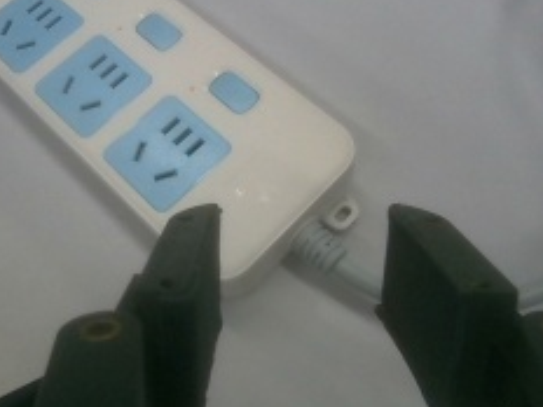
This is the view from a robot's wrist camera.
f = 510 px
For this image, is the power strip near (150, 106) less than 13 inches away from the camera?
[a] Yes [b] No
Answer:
a
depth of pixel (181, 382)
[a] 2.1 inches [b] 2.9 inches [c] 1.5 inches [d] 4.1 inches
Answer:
b
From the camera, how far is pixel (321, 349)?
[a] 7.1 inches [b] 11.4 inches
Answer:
a
